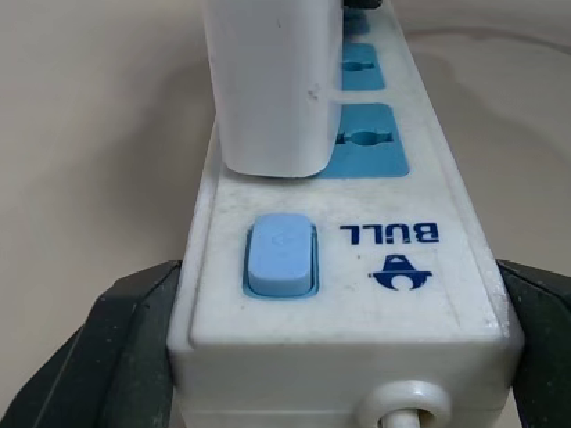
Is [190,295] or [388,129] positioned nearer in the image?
[190,295]

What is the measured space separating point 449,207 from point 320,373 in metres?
0.04

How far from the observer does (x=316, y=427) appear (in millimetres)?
97

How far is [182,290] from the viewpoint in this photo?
9.7 cm

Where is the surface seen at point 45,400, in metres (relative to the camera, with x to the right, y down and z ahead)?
(-0.029, 0.023, 0.064)

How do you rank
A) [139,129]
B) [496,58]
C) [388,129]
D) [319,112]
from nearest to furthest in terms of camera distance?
[319,112] < [388,129] < [139,129] < [496,58]

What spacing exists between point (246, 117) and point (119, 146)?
3.76 inches

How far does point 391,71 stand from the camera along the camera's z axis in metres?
0.16

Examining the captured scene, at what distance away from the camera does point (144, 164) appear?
0.18m

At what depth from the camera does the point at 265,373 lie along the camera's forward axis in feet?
0.29

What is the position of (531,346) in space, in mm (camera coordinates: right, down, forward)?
(39, 21, 85)

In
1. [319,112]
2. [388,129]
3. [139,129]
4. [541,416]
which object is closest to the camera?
[541,416]

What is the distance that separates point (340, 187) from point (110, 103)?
13.1 cm

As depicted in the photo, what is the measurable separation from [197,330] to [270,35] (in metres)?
0.05

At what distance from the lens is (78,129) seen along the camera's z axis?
19.6 centimetres

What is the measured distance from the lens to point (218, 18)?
9.4 cm

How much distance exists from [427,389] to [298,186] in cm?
4.8

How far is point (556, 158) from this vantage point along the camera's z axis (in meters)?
0.18

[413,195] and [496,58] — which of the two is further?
[496,58]

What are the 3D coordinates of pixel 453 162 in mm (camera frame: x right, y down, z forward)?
(37, -11, 122)

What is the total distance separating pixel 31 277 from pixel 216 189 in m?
0.06

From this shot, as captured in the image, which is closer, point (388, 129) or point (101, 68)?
point (388, 129)

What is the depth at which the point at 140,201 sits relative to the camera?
6.41 inches
